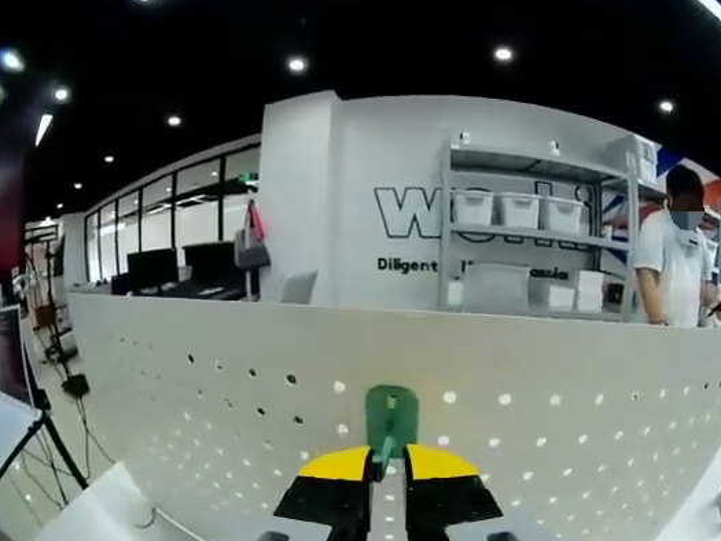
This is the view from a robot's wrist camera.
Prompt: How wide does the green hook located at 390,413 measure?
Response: 1.0 in

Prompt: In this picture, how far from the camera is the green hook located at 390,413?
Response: 5.2 in

